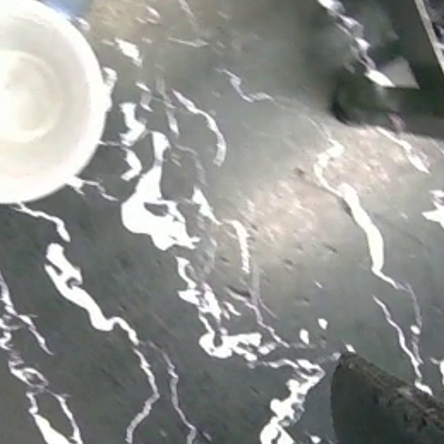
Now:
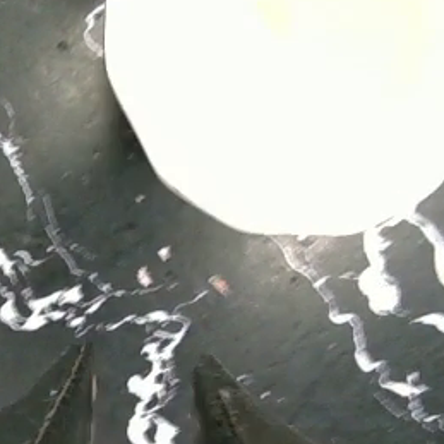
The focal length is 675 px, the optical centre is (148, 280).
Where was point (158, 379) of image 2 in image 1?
[293, 406]
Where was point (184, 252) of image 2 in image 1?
[335, 325]
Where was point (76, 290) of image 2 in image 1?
[257, 336]
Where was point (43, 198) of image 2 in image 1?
[255, 271]
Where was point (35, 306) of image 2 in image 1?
[226, 340]
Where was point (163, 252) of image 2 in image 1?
[322, 323]
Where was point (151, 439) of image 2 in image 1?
out of view
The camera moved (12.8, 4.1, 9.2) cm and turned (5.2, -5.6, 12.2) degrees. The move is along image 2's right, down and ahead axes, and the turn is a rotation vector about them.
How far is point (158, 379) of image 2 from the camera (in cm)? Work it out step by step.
In image 1: (293, 406)
Lens distortion: small
Without the rotation = (293, 406) rotated by (-5.2, 5.6, -12.2) degrees = (398, 432)
Parallax in x = 398 - 158 = 240 px
Pixels from centre = 398 - 148 = 250 px
Depth = (focal length × move right - pixels from centre × move ahead) / parallax = (675 × 12.8 - 250 × 9.2) / 240 = (8640 - 2300) / 240 = 6340 / 240 = 26.4 cm
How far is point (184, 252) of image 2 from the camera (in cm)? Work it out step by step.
In image 1: (335, 325)
Lens distortion: small
Without the rotation = (335, 325) rotated by (-5.2, 5.6, -12.2) degrees = (422, 340)
Parallax in x = 422 - 184 = 238 px
Pixels from centre = 422 - 148 = 274 px
Depth = (focal length × move right - pixels from centre × move ahead) / parallax = (675 × 12.8 - 274 × 9.2) / 238 = (8640 - 2520.8) / 238 = 6119.2 / 238 = 25.7 cm
